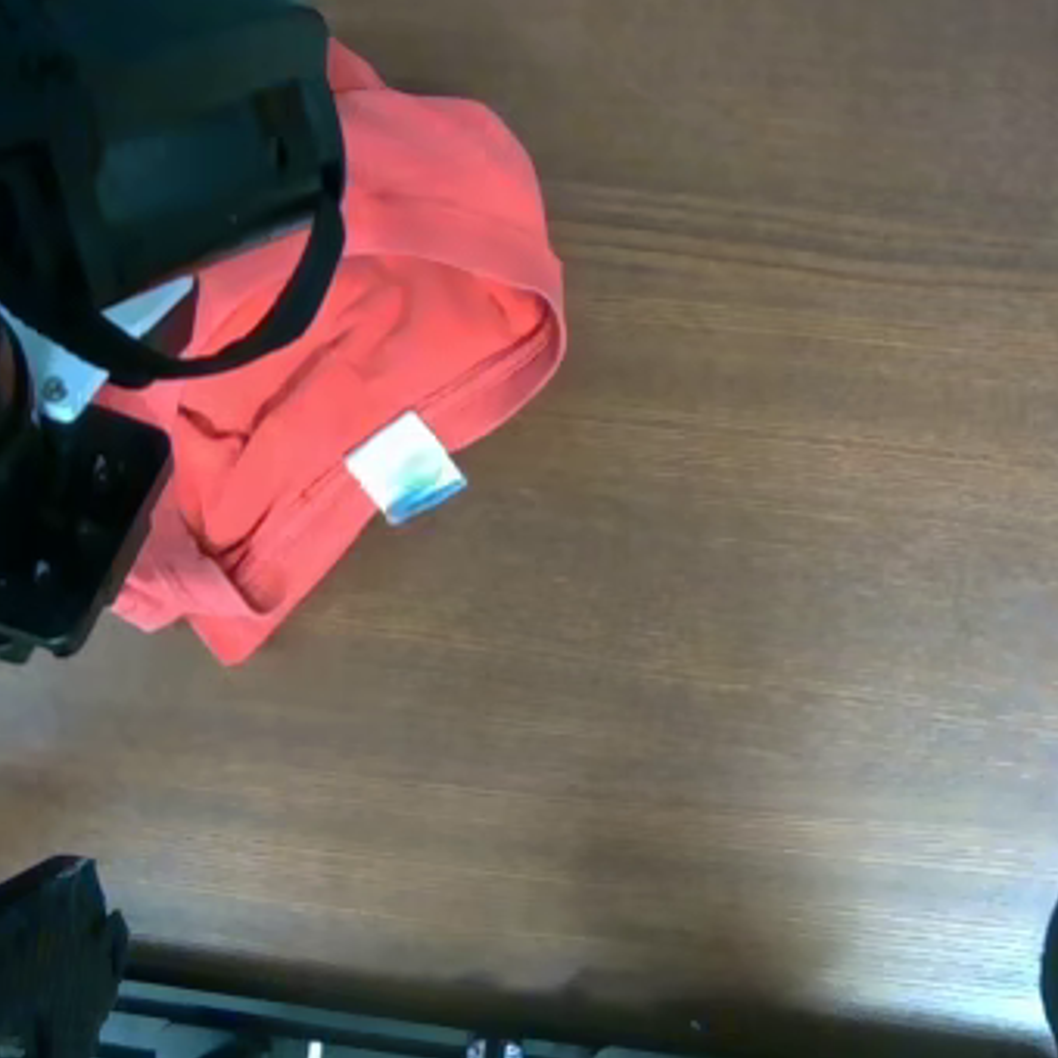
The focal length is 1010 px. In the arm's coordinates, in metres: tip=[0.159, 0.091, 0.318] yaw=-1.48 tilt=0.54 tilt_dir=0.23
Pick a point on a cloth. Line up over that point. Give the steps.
Cloth: pixel (437, 334)
Going straight down, the gripper lands at: (648, 716)
Gap right in the picture ~ -0.081 m
Gap up in the picture ~ 0.150 m
Picture right, in the arm's axes = (cos(yaw), sin(yaw)) = (cos(-1.48), sin(-1.48)) = (0.091, -0.996)
Picture up, in the arm's axes = (-sin(yaw), cos(yaw)) = (0.996, 0.091)
Move = gap right * picture right + gap up * picture up = -0.081 * (0.091, -0.996) + 0.150 * (0.996, 0.091) = (0.142, 0.094) m
Target = tip + move = (0.159, 0.091) + (0.142, 0.094) = (0.301, 0.185) m
Distance to move = sqrt(0.142**2 + 0.094**2) = 0.170 m
Already lined up (within 0.02 m)? 0.170 >= 0.02, so no
